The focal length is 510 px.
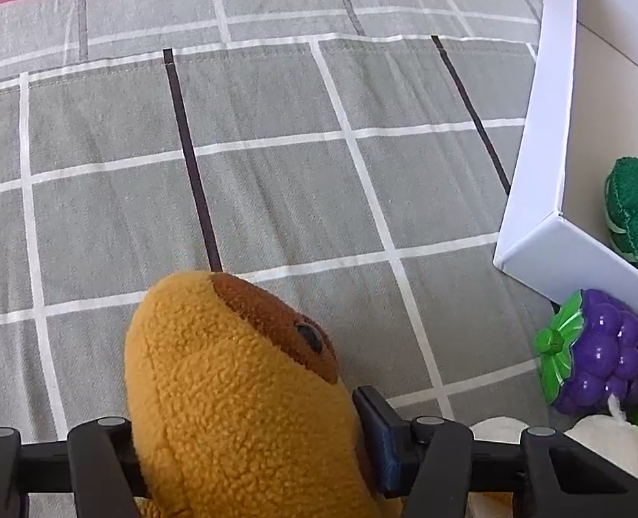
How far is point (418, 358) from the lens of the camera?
185 mm

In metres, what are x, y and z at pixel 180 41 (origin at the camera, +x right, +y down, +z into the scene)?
(-0.062, -0.101, 0.212)

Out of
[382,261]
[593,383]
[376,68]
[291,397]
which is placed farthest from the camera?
[376,68]

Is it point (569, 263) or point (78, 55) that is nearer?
point (569, 263)

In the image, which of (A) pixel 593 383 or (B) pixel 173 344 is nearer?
(B) pixel 173 344

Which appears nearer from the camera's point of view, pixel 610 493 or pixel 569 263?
pixel 610 493

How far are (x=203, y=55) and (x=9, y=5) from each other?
11.3cm

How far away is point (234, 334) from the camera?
10.8 cm

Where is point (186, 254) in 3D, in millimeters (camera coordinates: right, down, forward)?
(-48, -2, 180)

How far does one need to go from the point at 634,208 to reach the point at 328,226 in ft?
0.449

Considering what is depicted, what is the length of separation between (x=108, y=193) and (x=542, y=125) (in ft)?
0.612

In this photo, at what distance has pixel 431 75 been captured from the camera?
235mm

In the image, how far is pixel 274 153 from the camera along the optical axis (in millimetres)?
201

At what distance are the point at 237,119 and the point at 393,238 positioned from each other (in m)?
0.080

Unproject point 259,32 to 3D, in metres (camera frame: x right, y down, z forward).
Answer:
(-0.026, -0.108, 0.223)

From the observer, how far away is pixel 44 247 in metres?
0.169

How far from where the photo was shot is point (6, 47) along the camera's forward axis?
0.194 metres

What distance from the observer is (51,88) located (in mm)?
191

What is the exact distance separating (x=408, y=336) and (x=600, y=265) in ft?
0.256

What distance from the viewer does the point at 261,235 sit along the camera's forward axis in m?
0.188

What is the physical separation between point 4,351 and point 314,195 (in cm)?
13.2

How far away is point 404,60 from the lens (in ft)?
0.767

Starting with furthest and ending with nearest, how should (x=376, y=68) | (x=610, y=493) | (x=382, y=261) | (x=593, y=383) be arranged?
(x=376, y=68)
(x=382, y=261)
(x=593, y=383)
(x=610, y=493)
